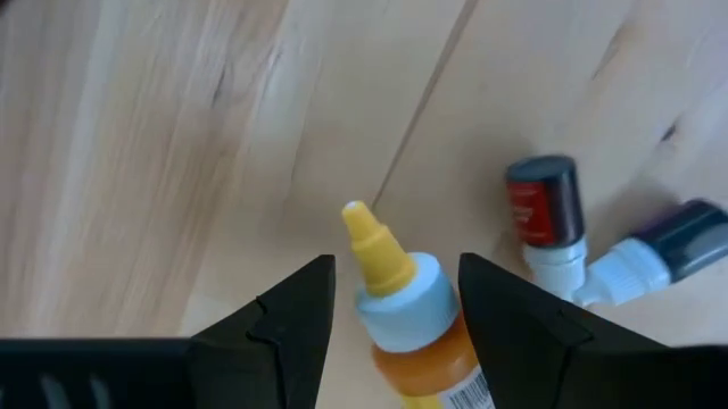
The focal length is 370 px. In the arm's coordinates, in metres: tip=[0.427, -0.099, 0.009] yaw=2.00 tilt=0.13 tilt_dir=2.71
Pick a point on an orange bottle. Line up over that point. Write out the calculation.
Orange bottle: at (415, 324)
Where the gripper would land: (400, 272)
Offset right in the image ≈ 0.002 m
Offset up in the image ≈ -0.010 m
Image right, in the arm's axes = (cos(yaw), sin(yaw)) = (cos(2.00), sin(2.00)) = (-0.416, 0.909)
Image up, in the arm's axes = (-sin(yaw), cos(yaw)) = (-0.909, -0.416)
Move = offset right · image right + offset up · image up = 0.002 · (-0.416, 0.909) + (-0.010) · (-0.909, -0.416) = (0.008, 0.006) m
Goal = tip + move = (0.427, -0.099) + (0.008, 0.006) = (0.435, -0.093) m
Distance to move = √(0.008² + 0.006²) = 0.010 m
Lined up already (within 0.02 m)? 0.010 < 0.02, so yes
